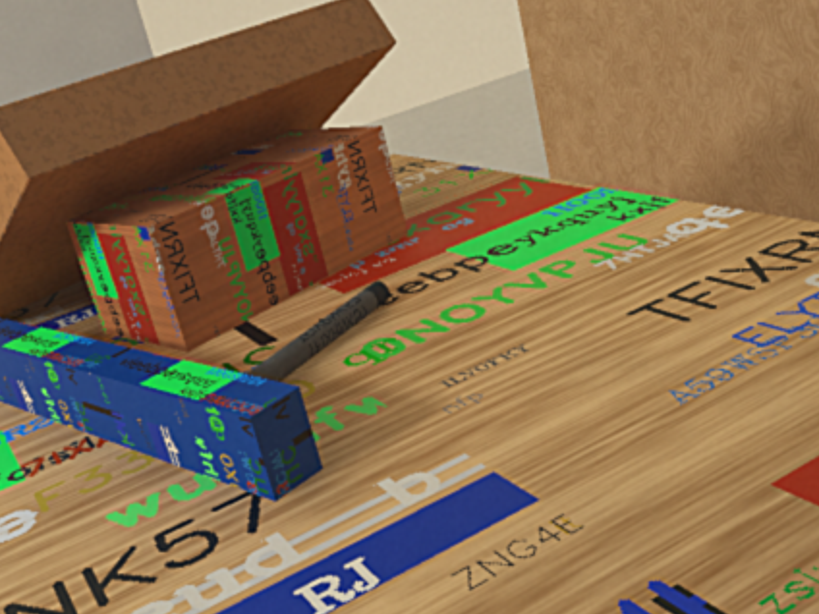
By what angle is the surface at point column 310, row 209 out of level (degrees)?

90°

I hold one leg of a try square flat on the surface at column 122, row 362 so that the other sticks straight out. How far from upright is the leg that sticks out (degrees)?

0°

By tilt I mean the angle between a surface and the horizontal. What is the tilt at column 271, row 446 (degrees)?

89°

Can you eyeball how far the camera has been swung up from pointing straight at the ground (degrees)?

70°

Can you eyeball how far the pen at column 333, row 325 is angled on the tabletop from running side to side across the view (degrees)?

57°

